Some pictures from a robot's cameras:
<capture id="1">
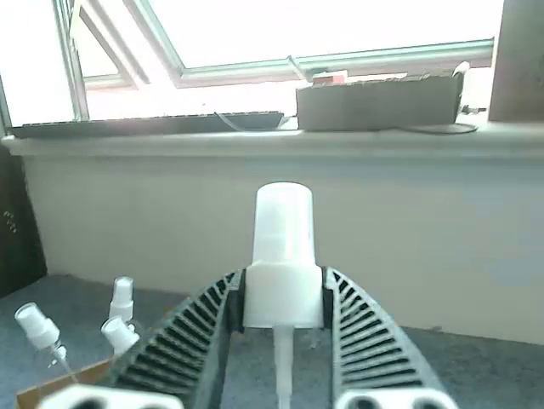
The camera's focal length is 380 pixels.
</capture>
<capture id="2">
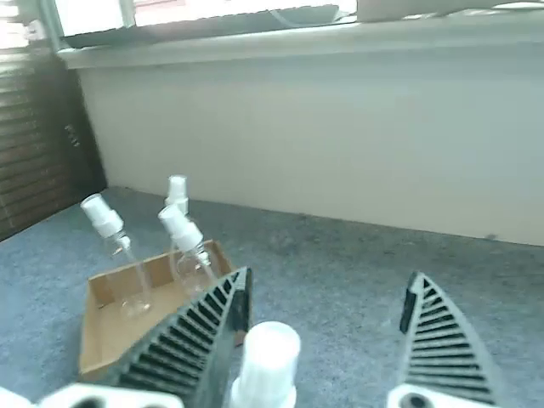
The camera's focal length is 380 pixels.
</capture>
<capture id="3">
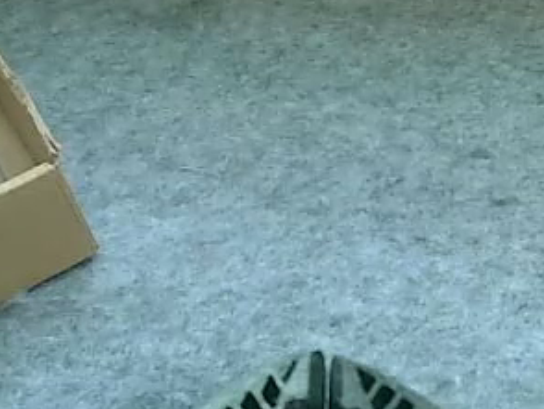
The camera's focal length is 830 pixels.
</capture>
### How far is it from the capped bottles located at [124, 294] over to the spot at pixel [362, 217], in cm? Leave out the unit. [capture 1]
29.8

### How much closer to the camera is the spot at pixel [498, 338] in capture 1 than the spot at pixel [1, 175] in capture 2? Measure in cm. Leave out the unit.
14.9

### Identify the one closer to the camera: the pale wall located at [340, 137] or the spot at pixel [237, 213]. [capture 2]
pale wall located at [340, 137]

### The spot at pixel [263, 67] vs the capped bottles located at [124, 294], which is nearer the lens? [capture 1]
capped bottles located at [124, 294]

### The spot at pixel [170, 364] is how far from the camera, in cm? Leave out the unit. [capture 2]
8.4

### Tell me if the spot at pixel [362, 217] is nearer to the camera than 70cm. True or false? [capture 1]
True

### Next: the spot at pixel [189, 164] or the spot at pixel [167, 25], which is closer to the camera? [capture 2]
spot at pixel [167, 25]

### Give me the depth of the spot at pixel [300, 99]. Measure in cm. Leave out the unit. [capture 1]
44.8

